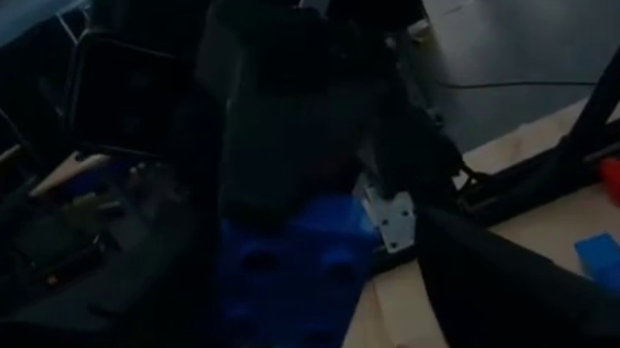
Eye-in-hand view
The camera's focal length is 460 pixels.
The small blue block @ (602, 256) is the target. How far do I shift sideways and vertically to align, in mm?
right by 278 mm and down by 178 mm
